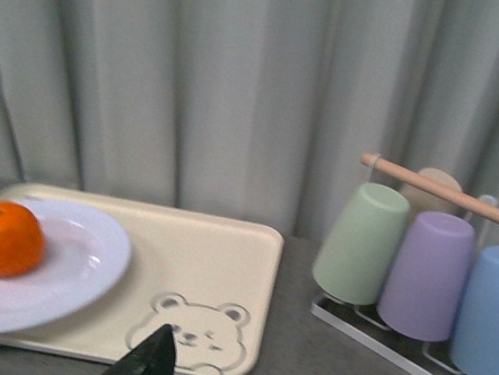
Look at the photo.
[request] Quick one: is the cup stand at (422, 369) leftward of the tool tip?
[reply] No.
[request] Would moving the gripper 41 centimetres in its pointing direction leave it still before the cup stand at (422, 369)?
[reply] No.
